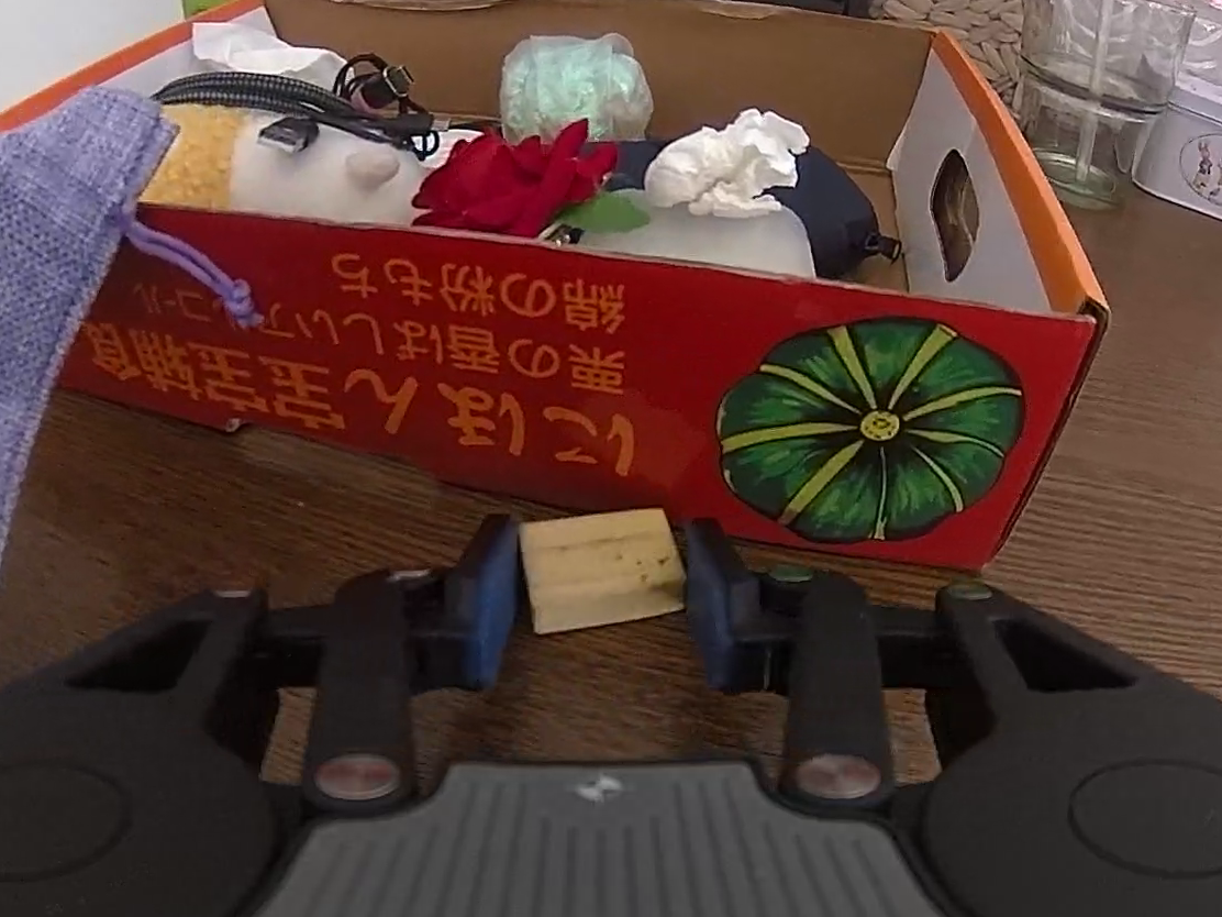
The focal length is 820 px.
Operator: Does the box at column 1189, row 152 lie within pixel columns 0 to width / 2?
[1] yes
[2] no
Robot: [2]
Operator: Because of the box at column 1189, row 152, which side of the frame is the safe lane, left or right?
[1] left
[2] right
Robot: [1]
